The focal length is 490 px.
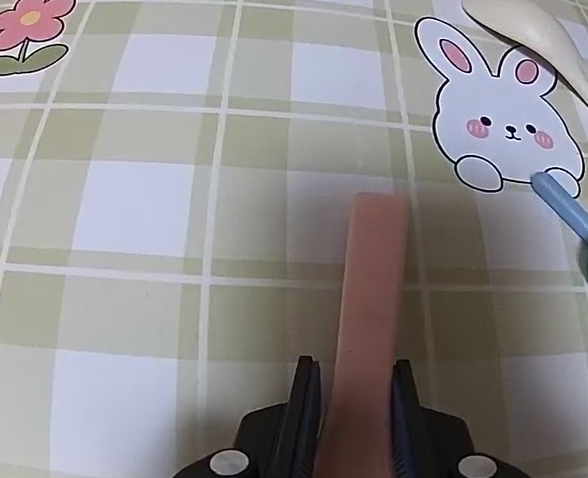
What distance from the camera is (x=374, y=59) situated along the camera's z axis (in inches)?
7.37

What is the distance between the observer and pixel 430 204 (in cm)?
16.0

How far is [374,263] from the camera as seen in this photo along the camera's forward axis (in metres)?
0.132

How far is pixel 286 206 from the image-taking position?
0.502 ft

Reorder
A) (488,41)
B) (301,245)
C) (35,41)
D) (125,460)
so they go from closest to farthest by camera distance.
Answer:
(125,460) → (301,245) → (35,41) → (488,41)

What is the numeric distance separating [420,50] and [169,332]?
5.95 inches

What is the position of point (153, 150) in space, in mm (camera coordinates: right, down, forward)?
(-47, -29, 156)

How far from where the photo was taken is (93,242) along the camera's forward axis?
0.140m

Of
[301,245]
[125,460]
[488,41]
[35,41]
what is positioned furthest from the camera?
[488,41]

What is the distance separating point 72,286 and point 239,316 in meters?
0.051

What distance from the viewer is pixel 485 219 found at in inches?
6.32

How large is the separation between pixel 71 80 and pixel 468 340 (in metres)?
0.167

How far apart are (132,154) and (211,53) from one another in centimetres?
5.3

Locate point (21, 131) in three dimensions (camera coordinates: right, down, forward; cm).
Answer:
(-9.9, -3.8, 15.3)

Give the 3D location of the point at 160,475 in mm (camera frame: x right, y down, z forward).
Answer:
(-37, 61, 115)

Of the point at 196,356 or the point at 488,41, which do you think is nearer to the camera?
the point at 196,356

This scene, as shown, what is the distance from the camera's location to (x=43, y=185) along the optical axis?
0.146m

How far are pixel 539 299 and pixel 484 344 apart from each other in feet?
0.092

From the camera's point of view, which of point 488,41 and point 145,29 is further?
point 488,41

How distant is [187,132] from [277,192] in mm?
38

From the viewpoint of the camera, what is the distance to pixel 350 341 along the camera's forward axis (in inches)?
4.71

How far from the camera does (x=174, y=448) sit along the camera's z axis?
11.9 cm

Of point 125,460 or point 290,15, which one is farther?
point 290,15
